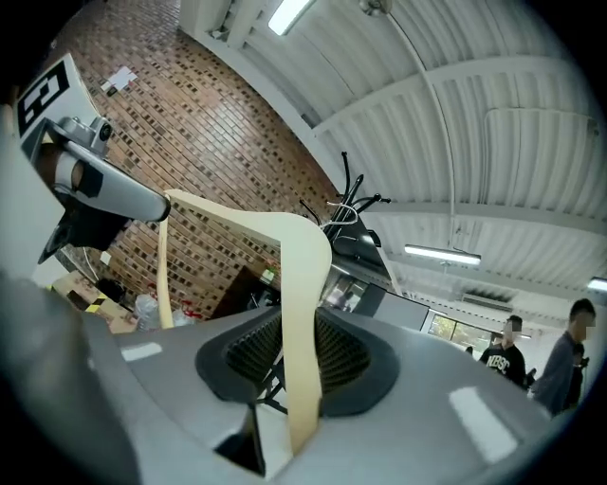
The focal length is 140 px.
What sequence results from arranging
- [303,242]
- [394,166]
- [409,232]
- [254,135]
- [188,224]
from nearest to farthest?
[303,242], [188,224], [254,135], [394,166], [409,232]

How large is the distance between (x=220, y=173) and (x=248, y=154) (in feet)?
0.952

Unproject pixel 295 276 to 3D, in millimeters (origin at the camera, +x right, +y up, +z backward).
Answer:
(-6, -31, -115)

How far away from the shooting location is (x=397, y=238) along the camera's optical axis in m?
2.387

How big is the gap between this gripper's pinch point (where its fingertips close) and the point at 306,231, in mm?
67

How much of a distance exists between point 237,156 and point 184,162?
1.389 ft

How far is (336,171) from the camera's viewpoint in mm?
1678

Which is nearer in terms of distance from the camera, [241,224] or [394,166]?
[241,224]

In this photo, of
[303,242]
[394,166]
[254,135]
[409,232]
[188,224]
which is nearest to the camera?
[303,242]

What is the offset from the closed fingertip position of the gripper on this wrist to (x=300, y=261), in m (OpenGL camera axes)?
(0.005, 0.033, -0.014)

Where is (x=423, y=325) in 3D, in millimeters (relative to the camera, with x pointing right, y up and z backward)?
(1350, -966, -1159)

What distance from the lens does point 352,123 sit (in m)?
1.231

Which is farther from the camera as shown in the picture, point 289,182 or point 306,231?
point 289,182

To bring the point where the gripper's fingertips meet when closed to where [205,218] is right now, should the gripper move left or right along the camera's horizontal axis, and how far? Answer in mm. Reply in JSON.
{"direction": "left", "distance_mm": 738}

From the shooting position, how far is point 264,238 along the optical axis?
0.138 meters

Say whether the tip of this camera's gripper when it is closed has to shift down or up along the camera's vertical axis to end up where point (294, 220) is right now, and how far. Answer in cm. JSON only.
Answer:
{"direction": "up", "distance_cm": 7.2}

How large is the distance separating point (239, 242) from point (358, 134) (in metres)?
1.656

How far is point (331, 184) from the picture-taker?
65.28 inches

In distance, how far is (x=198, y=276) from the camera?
98.1 centimetres

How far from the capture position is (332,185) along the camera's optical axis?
167.1 cm

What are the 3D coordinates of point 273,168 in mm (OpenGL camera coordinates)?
(-263, 654, -1228)

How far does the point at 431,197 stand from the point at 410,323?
1.501m

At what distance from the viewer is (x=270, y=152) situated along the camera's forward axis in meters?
1.188

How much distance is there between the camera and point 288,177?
1329 mm

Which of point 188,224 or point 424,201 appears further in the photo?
point 424,201

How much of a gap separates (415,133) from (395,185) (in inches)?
28.30

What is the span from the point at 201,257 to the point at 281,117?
1494 mm
